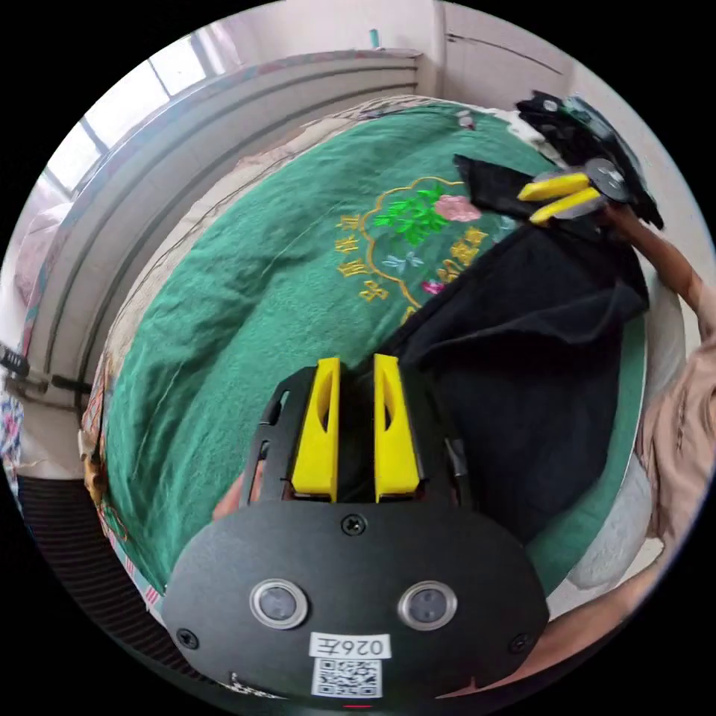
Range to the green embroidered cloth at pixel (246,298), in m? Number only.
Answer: 0.224
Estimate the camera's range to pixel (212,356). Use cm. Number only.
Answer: 21.6
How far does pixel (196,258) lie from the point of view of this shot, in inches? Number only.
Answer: 9.2
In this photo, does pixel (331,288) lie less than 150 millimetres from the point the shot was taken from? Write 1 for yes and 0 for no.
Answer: 0
